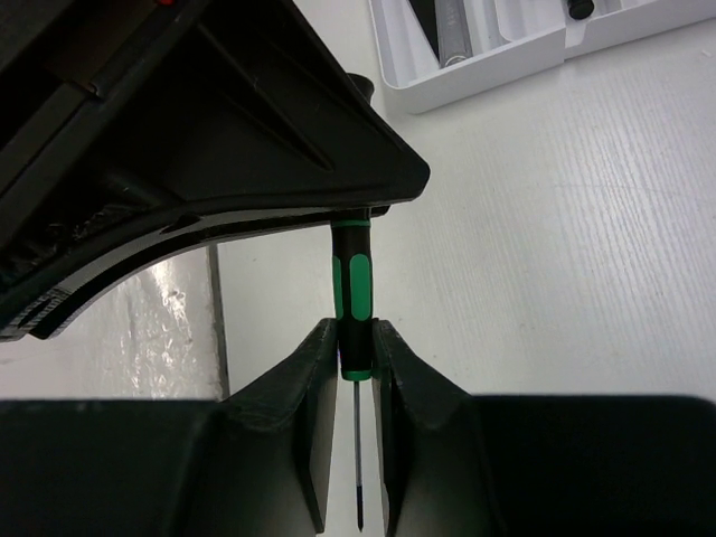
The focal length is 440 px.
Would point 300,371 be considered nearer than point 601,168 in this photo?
Yes

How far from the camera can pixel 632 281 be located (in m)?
0.29

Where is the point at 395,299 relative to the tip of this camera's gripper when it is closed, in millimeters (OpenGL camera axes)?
(33, -5, -206)

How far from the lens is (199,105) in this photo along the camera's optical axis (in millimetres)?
105

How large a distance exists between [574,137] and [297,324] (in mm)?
267

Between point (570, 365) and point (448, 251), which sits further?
point (448, 251)

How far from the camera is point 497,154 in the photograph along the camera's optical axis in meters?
0.34

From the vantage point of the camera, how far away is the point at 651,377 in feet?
0.91

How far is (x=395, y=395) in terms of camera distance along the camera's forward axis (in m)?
0.08

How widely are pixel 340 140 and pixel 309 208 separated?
2.2cm

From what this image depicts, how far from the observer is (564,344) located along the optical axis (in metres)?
0.30

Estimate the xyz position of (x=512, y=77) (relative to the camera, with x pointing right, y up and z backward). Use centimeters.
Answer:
(12.6, 14.9, -34.6)

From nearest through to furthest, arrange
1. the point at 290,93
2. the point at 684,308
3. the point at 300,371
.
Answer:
1. the point at 300,371
2. the point at 290,93
3. the point at 684,308

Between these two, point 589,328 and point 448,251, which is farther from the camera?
point 448,251

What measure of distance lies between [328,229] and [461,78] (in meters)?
0.16

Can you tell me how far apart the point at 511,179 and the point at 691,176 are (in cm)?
11.4

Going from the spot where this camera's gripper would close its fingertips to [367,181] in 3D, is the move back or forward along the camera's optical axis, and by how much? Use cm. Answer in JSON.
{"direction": "back", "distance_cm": 2.4}

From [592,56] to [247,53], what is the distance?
1.049ft

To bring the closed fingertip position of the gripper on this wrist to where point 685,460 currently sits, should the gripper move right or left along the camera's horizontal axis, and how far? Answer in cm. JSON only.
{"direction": "right", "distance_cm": 2.3}

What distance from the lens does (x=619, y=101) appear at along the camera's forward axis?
31.7 cm

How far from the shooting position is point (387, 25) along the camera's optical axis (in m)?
0.41

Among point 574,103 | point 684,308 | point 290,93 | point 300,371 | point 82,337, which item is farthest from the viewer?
point 82,337

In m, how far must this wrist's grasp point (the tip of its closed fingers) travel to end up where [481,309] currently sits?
0.20

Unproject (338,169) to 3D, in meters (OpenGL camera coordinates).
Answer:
(-0.004, 0.027, -0.121)

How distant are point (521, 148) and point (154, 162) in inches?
11.99

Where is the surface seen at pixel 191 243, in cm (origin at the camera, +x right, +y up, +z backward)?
(-4.8, 0.7, -13.1)

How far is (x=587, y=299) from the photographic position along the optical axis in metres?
0.30
